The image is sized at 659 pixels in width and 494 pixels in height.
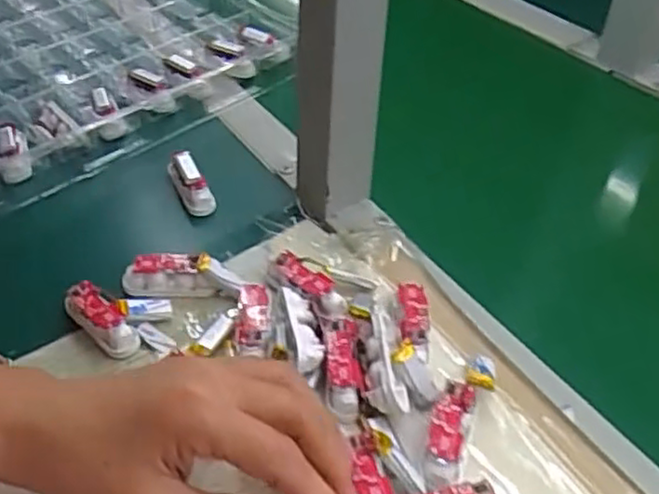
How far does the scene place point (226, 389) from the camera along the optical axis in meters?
0.30

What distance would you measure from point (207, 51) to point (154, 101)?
94 mm

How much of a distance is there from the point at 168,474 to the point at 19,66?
49.0cm

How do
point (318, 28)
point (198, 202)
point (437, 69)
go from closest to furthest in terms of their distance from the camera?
1. point (318, 28)
2. point (198, 202)
3. point (437, 69)

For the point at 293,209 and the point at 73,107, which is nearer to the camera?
the point at 293,209

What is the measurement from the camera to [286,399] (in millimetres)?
314

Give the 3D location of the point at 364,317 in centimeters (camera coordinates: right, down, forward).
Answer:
(1.9, 4.0, 41.6)

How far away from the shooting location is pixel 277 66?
628mm

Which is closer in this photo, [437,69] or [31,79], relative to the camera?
[31,79]

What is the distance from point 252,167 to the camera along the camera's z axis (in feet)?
1.79

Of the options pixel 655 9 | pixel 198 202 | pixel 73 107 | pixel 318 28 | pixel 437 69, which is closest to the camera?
pixel 318 28

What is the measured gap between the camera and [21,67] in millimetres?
624

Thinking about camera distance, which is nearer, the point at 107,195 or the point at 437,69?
the point at 107,195

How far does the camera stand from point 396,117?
0.83 meters

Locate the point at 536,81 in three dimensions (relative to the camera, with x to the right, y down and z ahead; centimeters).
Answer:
(22.2, -18.2, 76.2)

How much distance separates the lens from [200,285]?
0.44 metres

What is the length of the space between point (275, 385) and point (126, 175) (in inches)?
10.95

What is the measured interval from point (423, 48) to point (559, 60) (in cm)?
13.9

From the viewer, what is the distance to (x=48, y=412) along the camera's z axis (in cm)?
29.1

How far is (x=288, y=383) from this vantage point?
323 millimetres

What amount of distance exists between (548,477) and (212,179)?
30.0cm

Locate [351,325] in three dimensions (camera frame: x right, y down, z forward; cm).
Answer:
(1.1, 4.4, 41.1)
